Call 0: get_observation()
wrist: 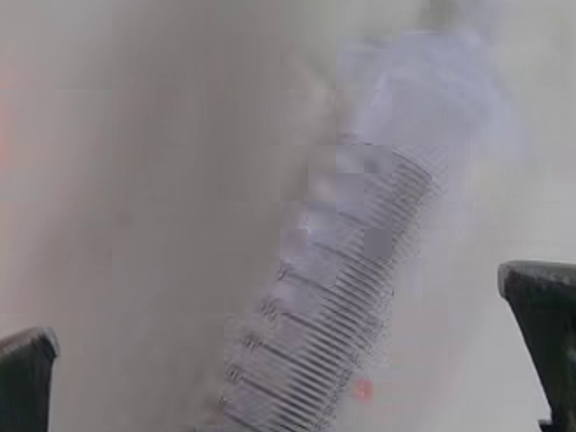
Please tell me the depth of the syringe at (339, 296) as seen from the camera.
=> 6.9 inches
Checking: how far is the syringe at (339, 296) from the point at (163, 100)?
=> 3.4 inches
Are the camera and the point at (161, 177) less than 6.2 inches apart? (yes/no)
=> no
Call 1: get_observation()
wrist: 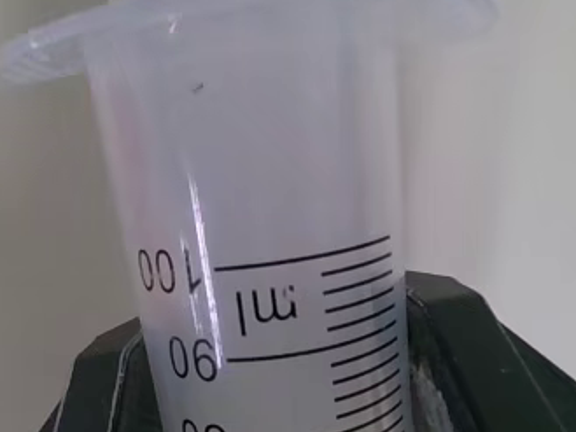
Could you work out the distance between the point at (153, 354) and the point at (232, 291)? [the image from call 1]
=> 0.5 inches
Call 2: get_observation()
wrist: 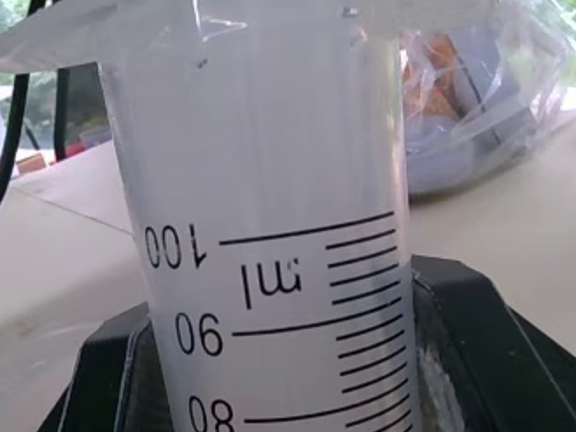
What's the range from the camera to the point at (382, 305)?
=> 3.1 inches
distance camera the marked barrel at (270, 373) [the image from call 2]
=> 2.9 inches
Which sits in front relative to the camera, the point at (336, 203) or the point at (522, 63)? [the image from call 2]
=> the point at (336, 203)
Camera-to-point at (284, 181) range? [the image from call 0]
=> 8.4 inches
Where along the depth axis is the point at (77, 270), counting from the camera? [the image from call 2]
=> 18.5 inches
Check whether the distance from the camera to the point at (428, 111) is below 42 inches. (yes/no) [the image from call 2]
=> yes
